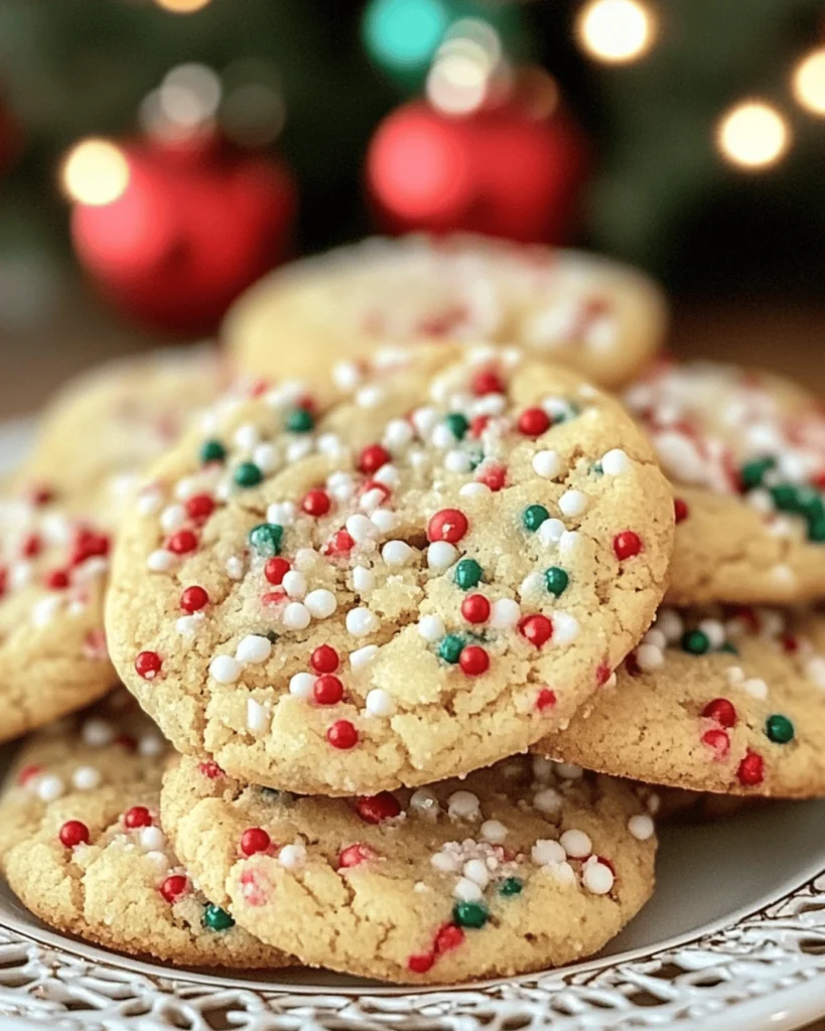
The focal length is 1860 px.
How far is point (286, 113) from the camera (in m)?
0.455
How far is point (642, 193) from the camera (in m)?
0.432
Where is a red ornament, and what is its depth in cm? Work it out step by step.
Pixel: (186, 231)
Edges: (94, 278), (290, 173)
Span in the image = √((290 - 94)² + (278 - 173)²) = 222 px
Actual span ≈ 5.1 cm
Depth = focal length × actual span / span in the image = 1860 × 5.1 / 222 = 42.7 cm
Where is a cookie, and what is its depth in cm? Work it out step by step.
Pixel: (392, 574)
Edges: (116, 660), (668, 487)
Span in the image = √((668 - 116)² + (660 - 487)²) = 578 px
Actual span ≈ 8.7 cm
Depth = focal length × actual span / span in the image = 1860 × 8.7 / 578 = 28.0 cm
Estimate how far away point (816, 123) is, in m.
0.409
